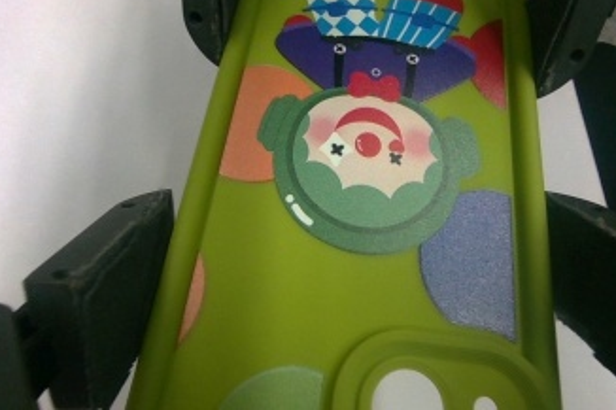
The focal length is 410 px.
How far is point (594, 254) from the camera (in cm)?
7.1
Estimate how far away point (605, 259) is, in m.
0.068
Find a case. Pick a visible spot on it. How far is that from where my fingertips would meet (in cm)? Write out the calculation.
Where the fingertips would meet: at (354, 206), depth ≈ 11.2 cm
Case: at (333, 288), depth ≈ 7.7 cm
Ahead = object depth - fingertip depth = 7.7 - 11.2 = -3.5 cm
Right of the fingertips ≈ -0.7 cm
Down from the fingertips ≈ 1.3 cm
Straight-line distance = √(ahead² + right² + down²) = √((-3.5)² + (-0.7)² + 1.3²) = 3.8 cm
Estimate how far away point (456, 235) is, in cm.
8.1
